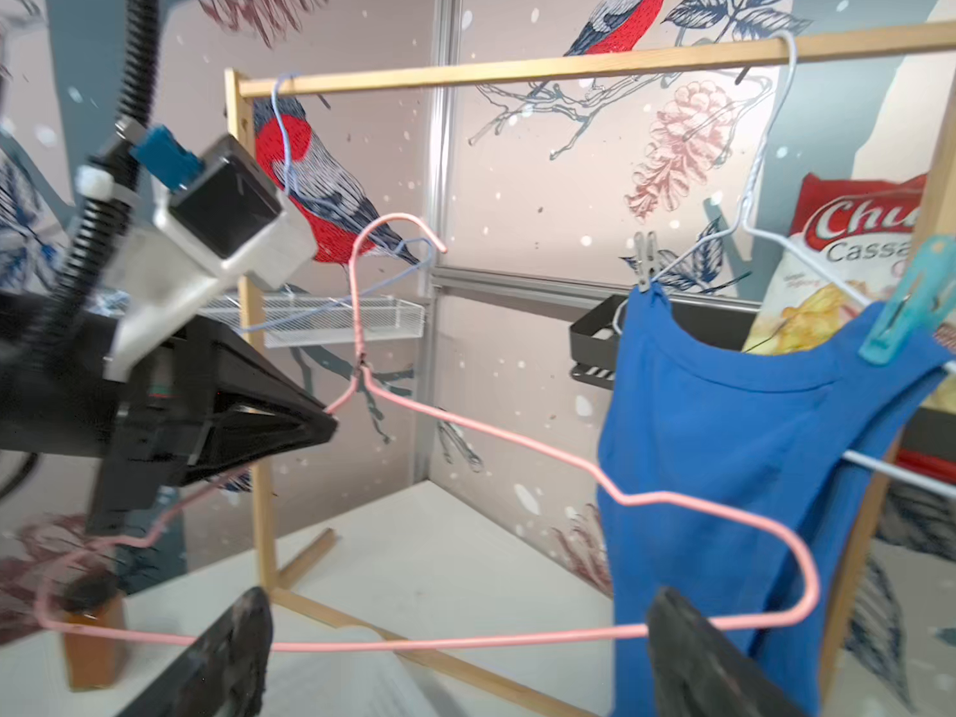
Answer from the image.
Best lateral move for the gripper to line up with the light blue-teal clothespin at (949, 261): right.
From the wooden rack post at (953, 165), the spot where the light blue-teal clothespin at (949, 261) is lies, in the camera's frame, 0.096 m left, 0.073 m down and 0.082 m back.
